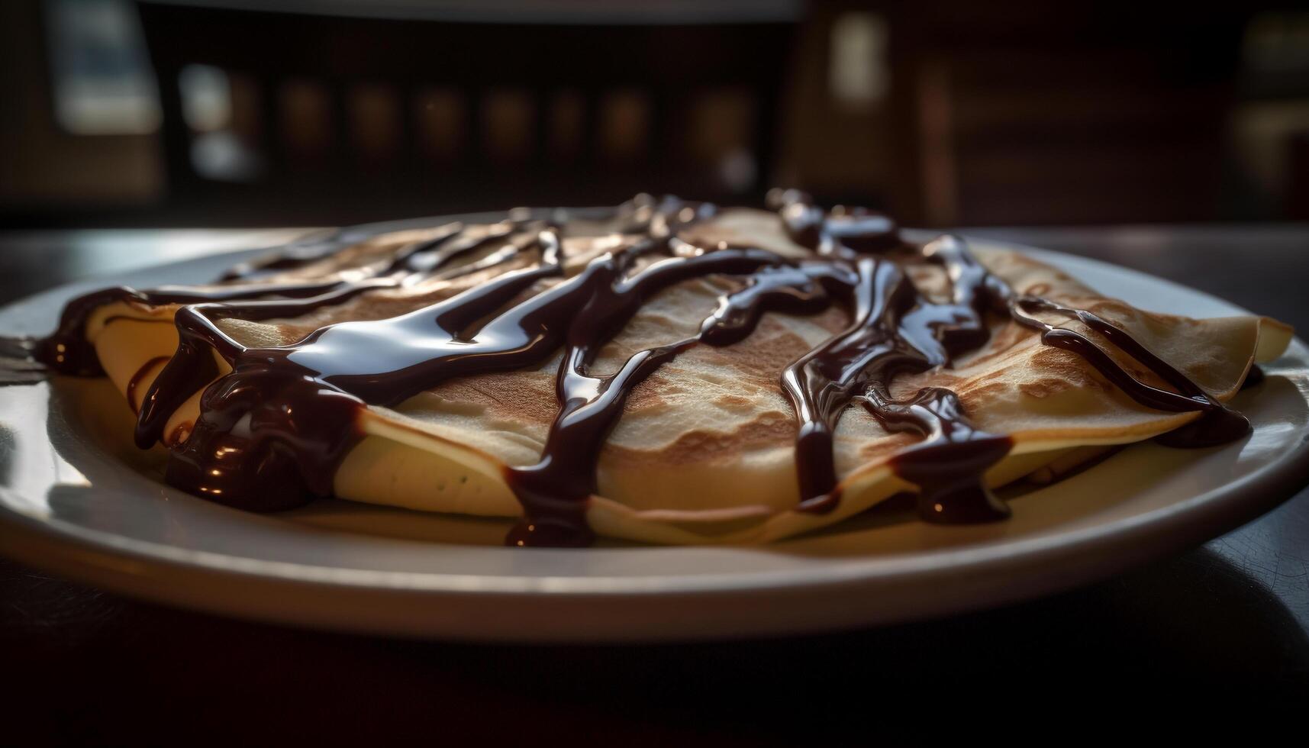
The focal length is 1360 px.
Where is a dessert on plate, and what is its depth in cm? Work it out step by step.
Position in the image: (656, 374)
Endpoints: (51, 364), (1270, 355)
Apparent size = √((1270 − 51)² + (364 − 355)²) = 1219 px
True size ≈ 22.2 cm
Distance = focal length × true size ÷ apparent size = 1360 × 22.2 ÷ 1219 = 24.8 cm
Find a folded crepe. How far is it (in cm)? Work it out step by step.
Position in the image: (694, 397)
Endpoints: (98, 360), (1281, 351)
Apparent size = √((1281 − 98)² + (360 − 351)²) = 1183 px
True size ≈ 20.8 cm
Distance = focal length × true size ÷ apparent size = 1360 × 20.8 ÷ 1183 = 23.9 cm
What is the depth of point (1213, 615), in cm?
20.9
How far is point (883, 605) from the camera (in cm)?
17.5
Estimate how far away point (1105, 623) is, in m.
0.206
